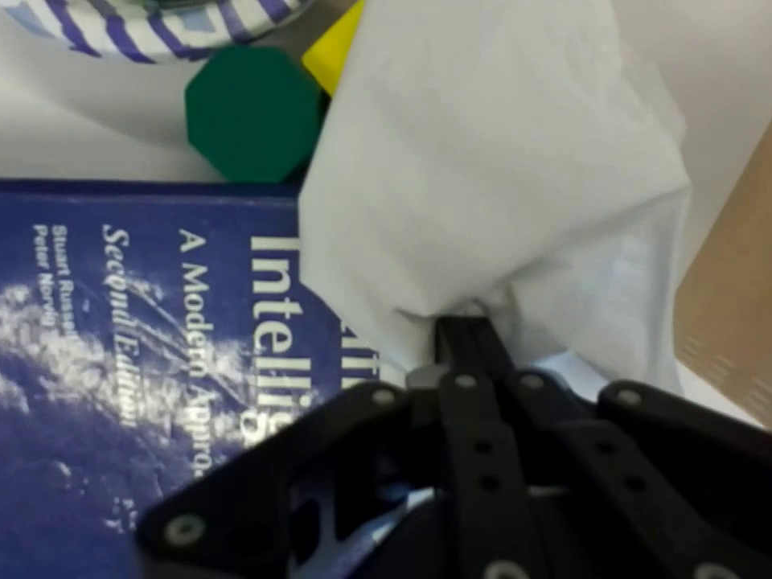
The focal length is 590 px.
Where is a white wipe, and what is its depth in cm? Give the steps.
Location: (480, 176)
Opposite edges: (306, 179), (689, 199)
Span in pixels = sqrt((689 - 306)^2 + (199 - 179)^2) = 384 px
True span ≈ 9.5 cm
Distance = focal length * true span / span in pixels = 590 * 9.5 / 384 = 14.6 cm
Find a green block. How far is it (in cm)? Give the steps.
Location: (255, 112)
Opposite edges: (203, 67), (306, 162)
Span in pixels = sqrt((306 - 203)^2 + (162 - 67)^2) = 140 px
True span ≈ 3.8 cm
Distance = focal length * true span / span in pixels = 590 * 3.8 / 140 = 16.0 cm
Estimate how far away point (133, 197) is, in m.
0.173
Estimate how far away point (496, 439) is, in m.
0.100
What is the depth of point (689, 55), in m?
0.183
